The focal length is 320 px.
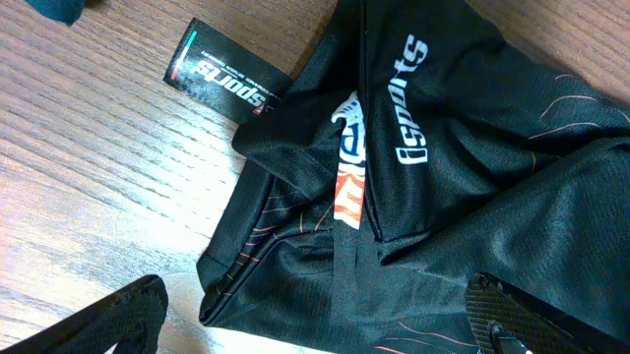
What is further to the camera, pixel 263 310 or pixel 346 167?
pixel 263 310

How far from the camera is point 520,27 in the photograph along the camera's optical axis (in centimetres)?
13.9

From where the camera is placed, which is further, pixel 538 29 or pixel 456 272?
pixel 456 272

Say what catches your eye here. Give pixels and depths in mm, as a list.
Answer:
- jersey (444, 147): 144 mm

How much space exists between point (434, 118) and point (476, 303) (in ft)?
0.271

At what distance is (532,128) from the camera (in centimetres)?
15.0

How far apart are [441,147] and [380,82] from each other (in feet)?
0.132

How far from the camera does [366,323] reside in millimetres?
175

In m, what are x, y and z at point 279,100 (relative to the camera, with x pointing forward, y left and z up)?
(0.143, 0.017, 0.034)

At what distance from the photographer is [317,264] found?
163 mm

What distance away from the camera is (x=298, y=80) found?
138 millimetres

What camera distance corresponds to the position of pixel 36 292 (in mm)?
167

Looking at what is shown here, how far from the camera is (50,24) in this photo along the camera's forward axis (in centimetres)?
12.7

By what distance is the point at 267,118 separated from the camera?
5.54 inches

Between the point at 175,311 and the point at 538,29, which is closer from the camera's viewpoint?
the point at 538,29

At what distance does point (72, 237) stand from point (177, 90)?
3.70 inches

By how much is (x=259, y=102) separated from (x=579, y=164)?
155 mm

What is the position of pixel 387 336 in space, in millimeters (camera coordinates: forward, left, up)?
(185, -41, -93)
